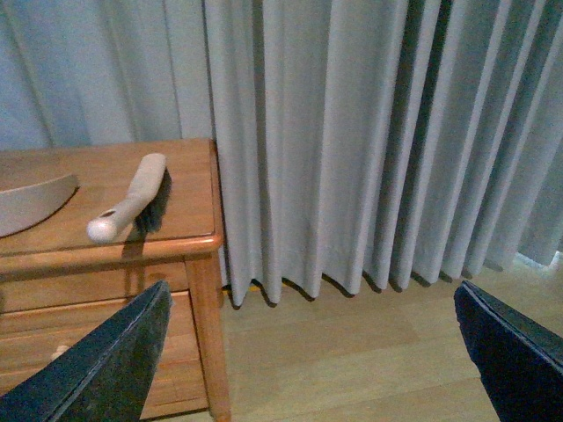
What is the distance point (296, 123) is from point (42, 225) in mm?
545

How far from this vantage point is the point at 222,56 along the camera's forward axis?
0.670m

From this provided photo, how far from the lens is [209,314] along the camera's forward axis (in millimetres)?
537

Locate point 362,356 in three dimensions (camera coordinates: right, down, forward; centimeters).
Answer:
(20.5, 35.6, 87.6)

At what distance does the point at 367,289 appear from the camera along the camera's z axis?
1.083 metres

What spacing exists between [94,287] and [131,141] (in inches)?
15.39

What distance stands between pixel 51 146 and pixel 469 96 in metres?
0.940

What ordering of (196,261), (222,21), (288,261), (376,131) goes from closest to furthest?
(196,261) < (222,21) < (376,131) < (288,261)

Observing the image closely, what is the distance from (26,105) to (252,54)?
46.0 centimetres

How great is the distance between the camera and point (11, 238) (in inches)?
17.46

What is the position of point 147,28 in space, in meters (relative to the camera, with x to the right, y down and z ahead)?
(-0.260, -0.362, 0.673)

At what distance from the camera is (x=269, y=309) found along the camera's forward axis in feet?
3.340

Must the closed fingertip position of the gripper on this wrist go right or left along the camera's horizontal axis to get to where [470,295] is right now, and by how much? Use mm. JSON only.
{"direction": "right", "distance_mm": 43}

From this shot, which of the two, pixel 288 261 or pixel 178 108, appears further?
pixel 288 261

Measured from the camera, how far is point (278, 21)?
0.653 meters

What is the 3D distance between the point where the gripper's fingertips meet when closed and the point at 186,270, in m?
0.414

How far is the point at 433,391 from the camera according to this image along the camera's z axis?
2.621 feet

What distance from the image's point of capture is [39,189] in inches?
18.25

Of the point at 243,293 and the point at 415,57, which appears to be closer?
the point at 415,57

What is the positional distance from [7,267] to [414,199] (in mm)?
864

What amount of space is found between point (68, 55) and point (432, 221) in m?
0.974

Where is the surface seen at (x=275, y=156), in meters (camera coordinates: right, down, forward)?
(-0.012, -0.130, 0.782)

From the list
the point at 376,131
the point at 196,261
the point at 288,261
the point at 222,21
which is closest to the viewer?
the point at 196,261

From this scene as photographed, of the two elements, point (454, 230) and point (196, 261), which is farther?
point (454, 230)

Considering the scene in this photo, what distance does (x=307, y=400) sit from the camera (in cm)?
77.4

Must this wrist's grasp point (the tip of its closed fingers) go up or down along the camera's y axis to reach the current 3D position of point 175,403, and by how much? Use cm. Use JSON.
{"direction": "down", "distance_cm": 33.1}

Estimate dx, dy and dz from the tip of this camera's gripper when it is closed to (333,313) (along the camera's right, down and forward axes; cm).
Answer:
(14.2, 25.9, 89.9)
